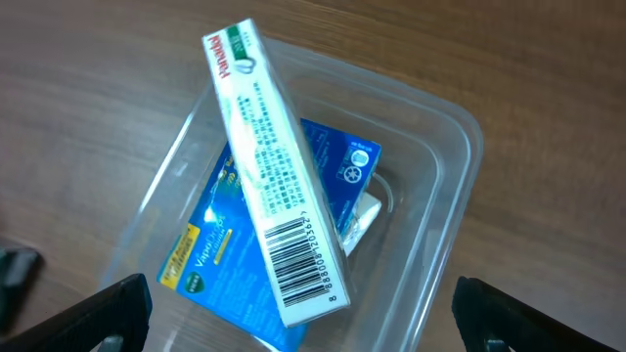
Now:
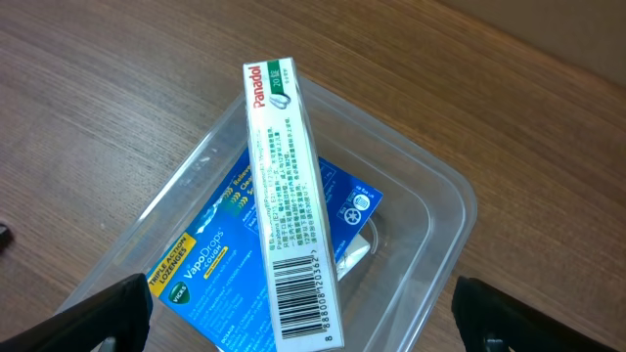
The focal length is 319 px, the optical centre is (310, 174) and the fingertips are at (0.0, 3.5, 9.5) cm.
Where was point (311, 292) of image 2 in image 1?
[308, 254]
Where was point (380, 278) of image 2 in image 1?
[400, 235]
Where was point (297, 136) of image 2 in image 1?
[269, 98]
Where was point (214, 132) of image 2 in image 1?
[192, 117]
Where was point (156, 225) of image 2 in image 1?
[161, 220]
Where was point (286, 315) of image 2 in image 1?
[285, 282]
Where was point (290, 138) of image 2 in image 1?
[262, 101]
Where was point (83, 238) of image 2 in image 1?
[106, 249]
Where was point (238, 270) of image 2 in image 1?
[245, 250]
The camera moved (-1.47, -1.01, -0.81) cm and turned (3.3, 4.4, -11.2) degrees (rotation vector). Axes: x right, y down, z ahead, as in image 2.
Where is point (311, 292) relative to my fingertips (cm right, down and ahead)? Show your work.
In image 1: (308, 254)
Lens distortion: small
With the camera's turn undone = (308, 254) rotated by (-3.3, -4.4, 11.2) degrees = (266, 270)
Disparity in x = 266 − 311 = -45 px
Pixels from centre = 266 − 310 = -44 px
Depth = (focal length × move right − pixels from centre × move ahead) / disparity = (319 × (-1.47) − (-44) × (-0.81)) / (-45) = (-468.93 − 35.64) / (-45) = -504.57 / (-45) = 11.2 cm
Right of the camera = (x − centre x) × depth / focal length = (311 − 310) × 11.2 / 319 = 0.0 cm
Down from the camera = (y − centre y) × depth / focal length = (292 − 174) × 11.2 / 319 = 4.1 cm
From the fingertips = (right, down, depth) − fingertips = (0.0, 4.1, 11.2) − (0.0, 3.5, 9.5) = (0.0, 0.6, 1.7) cm
Is that point where the fingertips would close? maybe
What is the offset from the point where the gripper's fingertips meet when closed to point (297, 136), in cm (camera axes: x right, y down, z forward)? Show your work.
In image 1: (269, 98)
Lens distortion: small
With the camera's turn undone = (269, 98) rotated by (-3.3, -4.4, 11.2) degrees = (258, 107)
Disparity in x = 258 − 297 = -39 px
Pixels from centre = 258 − 310 = -52 px
Depth = (focal length × move right − pixels from centre × move ahead) / disparity = (319 × (-1.47) − (-52) × (-0.81)) / (-39) = (-468.93 − 42.12) / (-39) = -511.05 / (-39) = 13.1 cm
Right of the camera = (x − centre x) × depth / focal length = (297 − 310) × 13.1 / 319 = -0.5 cm
Down from the camera = (y − centre y) × depth / focal length = (136 − 174) × 13.1 / 319 = -1.6 cm
From the fingertips = (right, down, depth) − fingertips = (-0.5, -1.6, 13.1) − (0.0, 3.5, 9.5) = (-0.5, -5.1, 3.6) cm
Is that point where the fingertips would close? no
